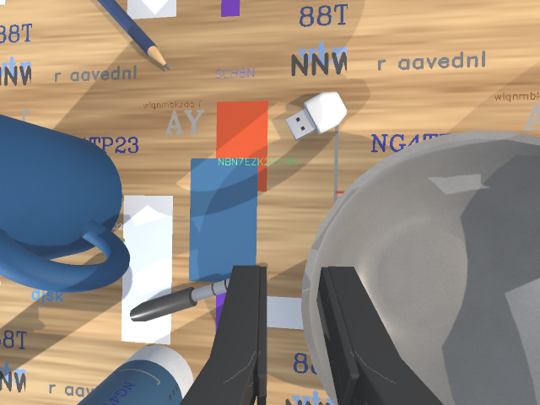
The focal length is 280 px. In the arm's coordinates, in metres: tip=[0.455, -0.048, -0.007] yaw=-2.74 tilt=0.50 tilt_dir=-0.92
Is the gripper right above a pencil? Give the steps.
Pencil: pixel (133, 30)
Where the gripper would land: (295, 251)
Offset right in the picture ~ -0.092 m
Offset up in the picture ~ 0.122 m
Picture right, in the arm's axes = (cos(yaw), sin(yaw)) = (cos(-2.74), sin(-2.74)) = (-0.920, -0.391)
Picture up, in the arm's axes = (-sin(yaw), cos(yaw)) = (0.391, -0.920)
Move = offset right * picture right + offset up * picture up = -0.092 * (-0.920, -0.391) + 0.122 * (0.391, -0.920) = (0.132, -0.076) m
Target = tip + move = (0.455, -0.048) + (0.132, -0.076) = (0.587, -0.124) m
Distance to move = sqrt(0.132**2 + (-0.076)**2) = 0.152 m
Lined up (within 0.02 m)? 0.152 >= 0.02, so no
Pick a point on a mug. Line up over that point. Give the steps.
Mug: pixel (56, 209)
Where the gripper would land: (295, 251)
Offset right in the picture ~ -0.102 m
Offset up in the picture ~ 0.023 m
Picture right, in the arm's axes = (cos(yaw), sin(yaw)) = (cos(-2.74), sin(-2.74)) = (-0.920, -0.391)
Picture up, in the arm's axes = (-sin(yaw), cos(yaw)) = (0.391, -0.920)
Move = offset right * picture right + offset up * picture up = -0.102 * (-0.920, -0.391) + 0.023 * (0.391, -0.920) = (0.103, 0.019) m
Target = tip + move = (0.455, -0.048) + (0.103, 0.019) = (0.558, -0.029) m
Distance to move = sqrt(0.103**2 + 0.019**2) = 0.105 m
Lined up to begin with (within 0.02 m)? 0.105 >= 0.02, so no
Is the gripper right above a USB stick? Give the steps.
USB stick: pixel (317, 115)
Where the gripper would land: (295, 251)
Offset right in the picture ~ 0.010 m
Offset up in the picture ~ 0.072 m
Picture right, in the arm's axes = (cos(yaw), sin(yaw)) = (cos(-2.74), sin(-2.74)) = (-0.920, -0.391)
Picture up, in the arm's axes = (-sin(yaw), cos(yaw)) = (0.391, -0.920)
Move = offset right * picture right + offset up * picture up = 0.010 * (-0.920, -0.391) + 0.072 * (0.391, -0.920) = (0.019, -0.070) m
Target = tip + move = (0.455, -0.048) + (0.019, -0.070) = (0.474, -0.118) m
Distance to move = sqrt(0.019**2 + (-0.070)**2) = 0.073 m
Lined up (within 0.02 m)? 0.073 >= 0.02, so no
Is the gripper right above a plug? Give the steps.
Plug: pixel (175, 301)
Where the gripper would land: (295, 251)
Offset right in the picture ~ -0.063 m
Offset up in the picture ~ -0.026 m
Picture right, in the arm's axes = (cos(yaw), sin(yaw)) = (cos(-2.74), sin(-2.74)) = (-0.920, -0.391)
Picture up, in the arm's axes = (-sin(yaw), cos(yaw)) = (0.391, -0.920)
Move = offset right * picture right + offset up * picture up = -0.063 * (-0.920, -0.391) + (-0.026) * (0.391, -0.920) = (0.048, 0.049) m
Target = tip + move = (0.455, -0.048) + (0.048, 0.049) = (0.503, 0.001) m
Distance to move = sqrt(0.048**2 + 0.049**2) = 0.069 m
Lined up (within 0.02 m)? 0.069 >= 0.02, so no
